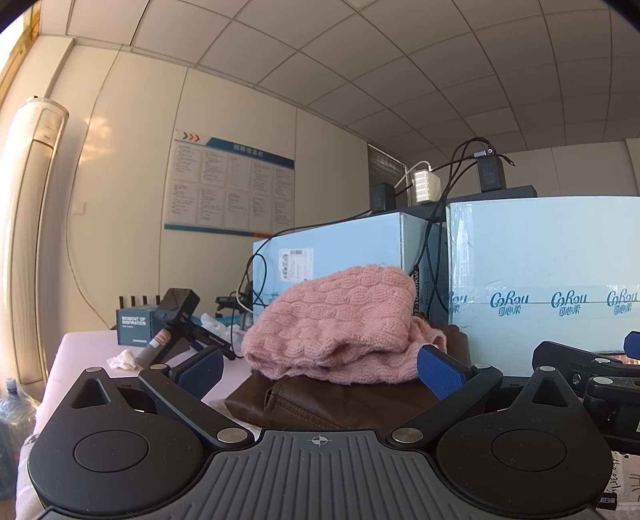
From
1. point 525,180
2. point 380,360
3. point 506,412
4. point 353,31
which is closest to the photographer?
point 506,412

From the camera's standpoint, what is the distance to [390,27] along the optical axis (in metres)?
1.529

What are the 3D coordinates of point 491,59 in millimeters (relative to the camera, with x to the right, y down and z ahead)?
(1385, -1768, 1650)

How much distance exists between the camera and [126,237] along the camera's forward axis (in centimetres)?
166.3

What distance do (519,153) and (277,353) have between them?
4387mm

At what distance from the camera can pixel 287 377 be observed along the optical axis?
28.6 centimetres

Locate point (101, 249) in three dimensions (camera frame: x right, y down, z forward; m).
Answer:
(-1.417, -0.174, 1.538)

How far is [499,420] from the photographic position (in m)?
0.062

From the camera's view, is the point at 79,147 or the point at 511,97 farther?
the point at 511,97

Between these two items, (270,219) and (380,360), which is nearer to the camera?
(380,360)

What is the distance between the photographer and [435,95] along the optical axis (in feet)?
7.732

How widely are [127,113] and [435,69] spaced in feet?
8.112

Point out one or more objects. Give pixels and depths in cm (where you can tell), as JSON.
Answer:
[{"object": "dark brown leather garment", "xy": [320, 402], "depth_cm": 24.7}, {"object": "small blue box", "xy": [134, 326], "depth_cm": 64.8}, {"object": "pink cable-knit sweater", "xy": [336, 324]}]

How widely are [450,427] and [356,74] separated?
9.097ft

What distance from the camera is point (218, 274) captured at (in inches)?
85.32

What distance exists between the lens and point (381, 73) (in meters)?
2.130

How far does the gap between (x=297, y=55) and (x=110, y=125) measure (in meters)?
1.521

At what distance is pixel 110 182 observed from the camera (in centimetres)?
156.0
